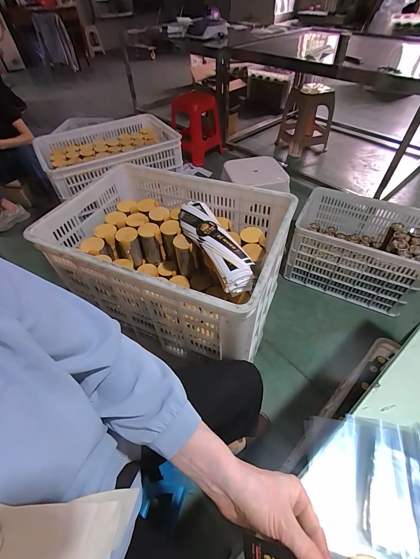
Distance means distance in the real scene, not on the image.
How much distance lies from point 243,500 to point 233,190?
0.69 metres

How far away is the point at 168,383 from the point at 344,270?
111.5cm

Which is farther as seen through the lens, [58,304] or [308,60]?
[308,60]

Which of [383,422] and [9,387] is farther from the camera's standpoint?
[383,422]

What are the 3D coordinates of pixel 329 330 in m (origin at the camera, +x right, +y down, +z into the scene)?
(0.573, 0.243, 1.264)

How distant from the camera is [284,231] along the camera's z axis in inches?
24.41

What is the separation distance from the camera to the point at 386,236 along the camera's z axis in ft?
4.45

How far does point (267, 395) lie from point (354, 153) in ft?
6.58

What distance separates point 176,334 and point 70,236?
0.42 m

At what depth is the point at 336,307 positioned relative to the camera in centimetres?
131.2

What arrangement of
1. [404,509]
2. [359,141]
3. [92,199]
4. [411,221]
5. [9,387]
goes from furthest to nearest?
[359,141]
[411,221]
[92,199]
[404,509]
[9,387]

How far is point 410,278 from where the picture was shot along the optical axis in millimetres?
1079

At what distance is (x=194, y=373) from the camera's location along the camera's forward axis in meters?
0.64

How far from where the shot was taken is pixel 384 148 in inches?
85.46

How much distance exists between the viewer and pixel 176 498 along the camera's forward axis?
74.6cm

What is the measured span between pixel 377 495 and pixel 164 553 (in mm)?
358

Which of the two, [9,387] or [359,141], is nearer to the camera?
[9,387]

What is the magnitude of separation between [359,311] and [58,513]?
1350 mm

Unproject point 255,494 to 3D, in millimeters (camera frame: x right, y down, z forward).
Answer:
(49, 232, 285)

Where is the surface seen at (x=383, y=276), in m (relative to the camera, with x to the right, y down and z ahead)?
(0.745, -0.013, 1.137)

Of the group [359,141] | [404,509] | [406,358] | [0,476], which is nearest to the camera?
[0,476]

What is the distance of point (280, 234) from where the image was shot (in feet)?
2.03

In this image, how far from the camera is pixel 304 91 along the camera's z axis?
1.97 metres
